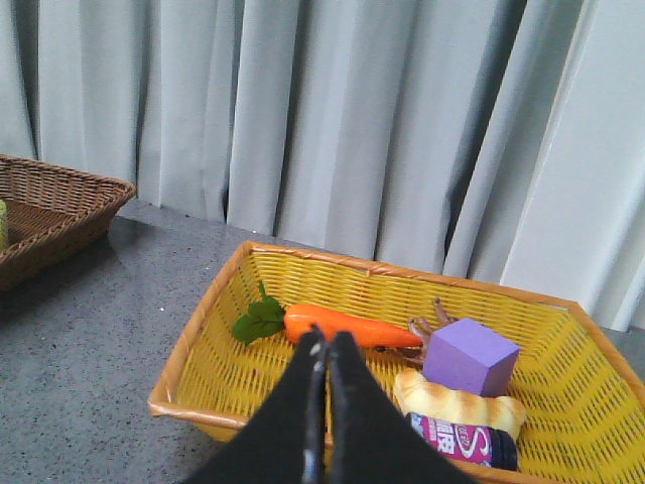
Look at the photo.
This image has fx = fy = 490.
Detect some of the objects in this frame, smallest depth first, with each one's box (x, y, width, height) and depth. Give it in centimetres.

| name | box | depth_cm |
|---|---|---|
| purple can | [406, 412, 112, 59] | 35.9 |
| beige bread roll | [394, 368, 132, 72] | 42.9 |
| purple cube | [422, 319, 98, 78] | 44.4 |
| yellow basket | [149, 242, 496, 242] | 46.6 |
| orange carrot | [284, 304, 139, 44] | 49.6 |
| green bottle | [0, 199, 10, 52] | 56.5 |
| gray curtain | [0, 0, 645, 329] | 68.2 |
| brown wicker basket | [0, 154, 136, 137] | 68.9 |

